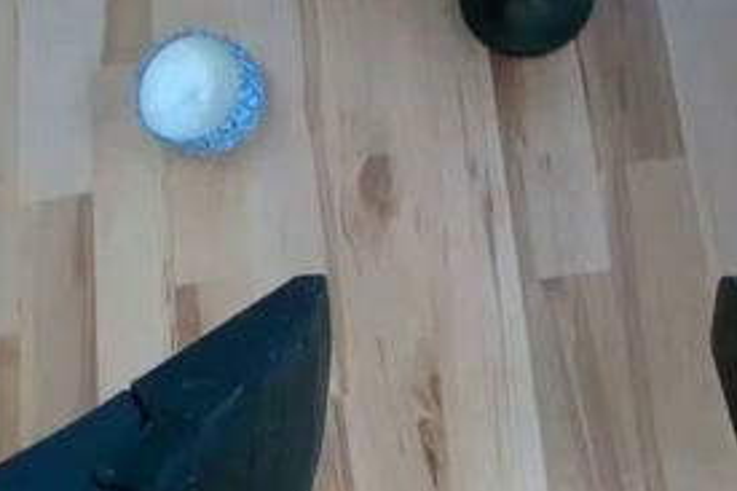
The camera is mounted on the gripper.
Ignore everything else; how wide is the blue-patterned tealight?
A: 64 millimeters
B: 225 millimeters
C: 121 millimeters
D: 422 millimeters
Answer:
A
Camera-to-blue-patterned tealight range?
A: 438 millimeters
B: 916 millimeters
Answer:
A
